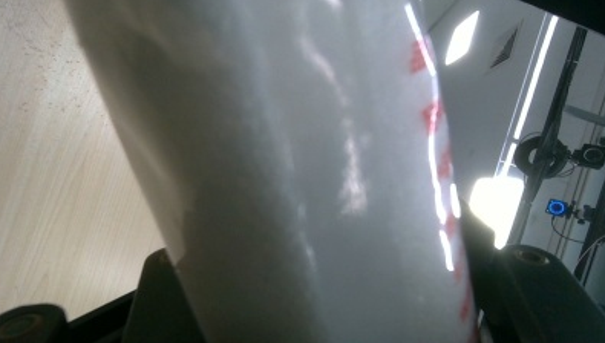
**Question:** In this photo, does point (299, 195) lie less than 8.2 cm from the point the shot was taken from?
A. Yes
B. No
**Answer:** A

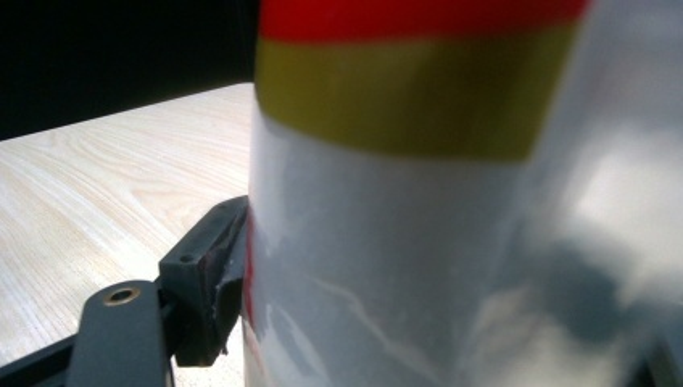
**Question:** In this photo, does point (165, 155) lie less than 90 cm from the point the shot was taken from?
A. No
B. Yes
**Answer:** B

